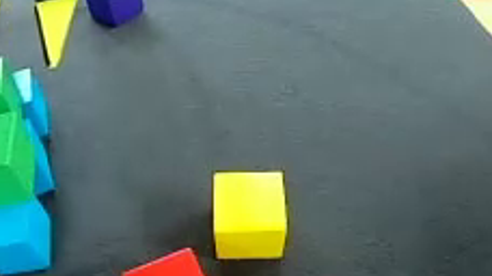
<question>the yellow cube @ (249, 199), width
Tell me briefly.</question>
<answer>Measured across, the yellow cube @ (249, 199) comes to 3.0 cm.</answer>
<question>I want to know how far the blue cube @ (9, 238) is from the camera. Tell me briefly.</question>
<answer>Relative to the camera, the blue cube @ (9, 238) sits at a depth of 18.6 cm.</answer>
